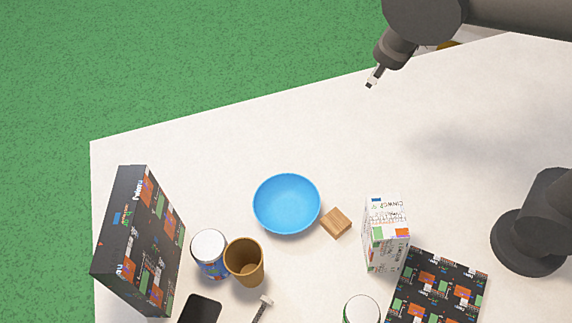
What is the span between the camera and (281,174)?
3.439ft

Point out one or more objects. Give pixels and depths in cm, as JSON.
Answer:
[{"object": "cup", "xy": [244, 261], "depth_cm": 96.3}, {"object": "box", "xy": [139, 243], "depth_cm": 77.9}, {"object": "bowl", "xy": [286, 203], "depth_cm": 105.0}]

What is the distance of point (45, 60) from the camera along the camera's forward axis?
2483mm

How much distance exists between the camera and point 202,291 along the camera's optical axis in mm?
959

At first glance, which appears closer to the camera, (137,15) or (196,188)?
(196,188)

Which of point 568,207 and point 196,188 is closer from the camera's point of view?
point 568,207

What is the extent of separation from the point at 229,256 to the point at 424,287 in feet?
1.295

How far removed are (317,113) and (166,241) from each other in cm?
51.5

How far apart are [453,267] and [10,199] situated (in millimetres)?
1902

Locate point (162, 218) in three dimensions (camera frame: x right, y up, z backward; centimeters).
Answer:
(-24.3, -11.3, -88.9)

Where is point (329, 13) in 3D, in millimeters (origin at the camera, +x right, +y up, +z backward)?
(239, 819, -2505)

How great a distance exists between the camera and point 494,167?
3.493 ft

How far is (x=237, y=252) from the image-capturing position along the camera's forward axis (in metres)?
0.923

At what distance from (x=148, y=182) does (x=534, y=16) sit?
25.44 inches

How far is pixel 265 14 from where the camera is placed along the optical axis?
8.347 ft

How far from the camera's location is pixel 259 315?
0.904 meters

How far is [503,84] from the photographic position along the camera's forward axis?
1.194 metres

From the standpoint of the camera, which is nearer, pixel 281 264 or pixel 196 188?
pixel 281 264
